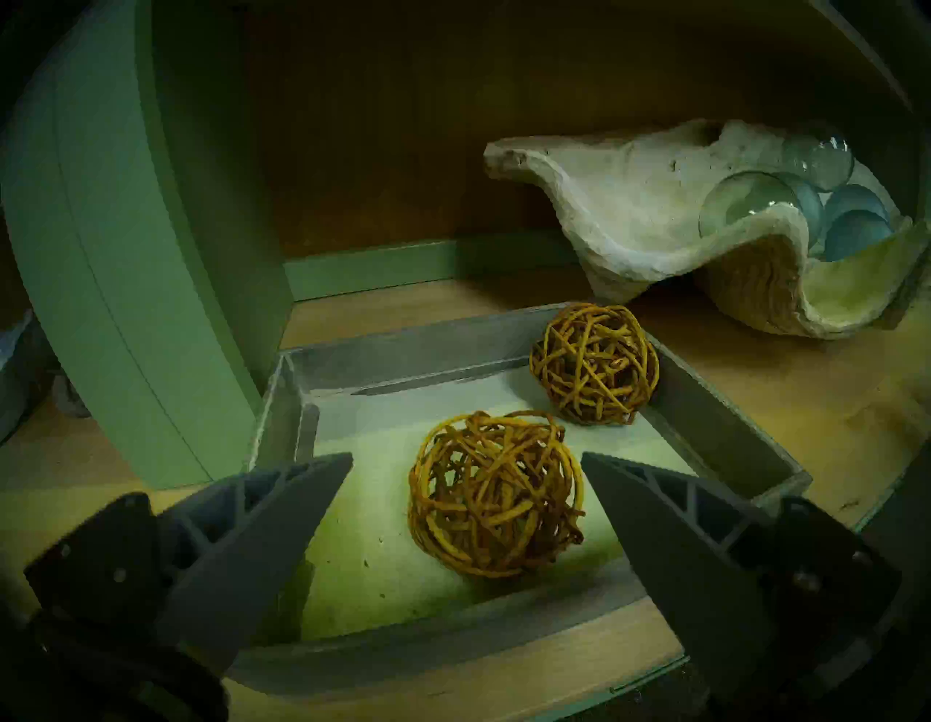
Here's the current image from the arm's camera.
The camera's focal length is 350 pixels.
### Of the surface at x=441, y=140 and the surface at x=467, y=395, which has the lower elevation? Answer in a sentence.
It's the surface at x=467, y=395.

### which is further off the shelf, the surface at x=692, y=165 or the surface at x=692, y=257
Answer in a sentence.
The surface at x=692, y=165 is higher.

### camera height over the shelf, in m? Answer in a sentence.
It's 0.186 metres up.

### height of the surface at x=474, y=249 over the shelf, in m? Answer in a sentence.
It's 0.027 metres up.

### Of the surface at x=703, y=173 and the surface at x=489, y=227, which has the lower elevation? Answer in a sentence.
The surface at x=489, y=227 is lower.

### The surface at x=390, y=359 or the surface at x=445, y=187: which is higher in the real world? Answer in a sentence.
It's the surface at x=445, y=187.

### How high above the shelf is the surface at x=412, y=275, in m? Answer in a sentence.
Its height is 0.000 metres.

